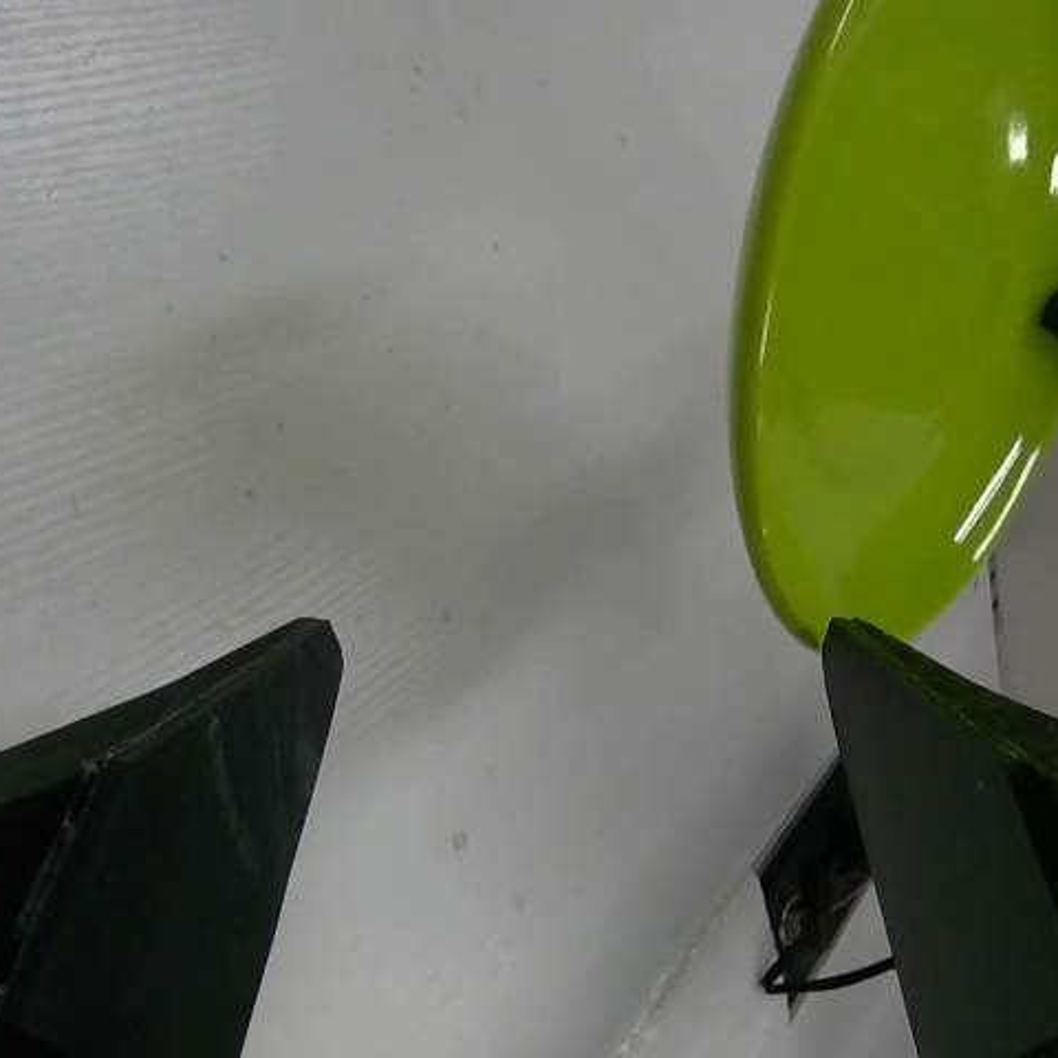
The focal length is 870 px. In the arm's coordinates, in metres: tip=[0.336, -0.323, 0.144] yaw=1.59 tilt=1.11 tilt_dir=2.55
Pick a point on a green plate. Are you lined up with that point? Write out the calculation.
Green plate: pixel (948, 170)
Where the gripper would land if it went straight down: (225, 579)
Offset right in the image: about 0.068 m
Offset up in the image: about 0.088 m
Image right, in the arm's axes = (cos(yaw), sin(yaw)) = (cos(1.59), sin(1.59)) = (-0.019, 1.000)
Image up, in the arm's axes = (-sin(yaw), cos(yaw)) = (-1.000, -0.019)
Move = offset right * image right + offset up * image up = 0.068 * (-0.019, 1.000) + 0.088 * (-1.000, -0.019) = (-0.089, 0.066) m
New position = tip + move = (0.336, -0.323) + (-0.089, 0.066) = (0.247, -0.257) m
Length of the move = sqrt((-0.089)^2 + 0.066^2) = 0.111 m
Lined up (within 0.02 m)? 0.111 >= 0.02, so no
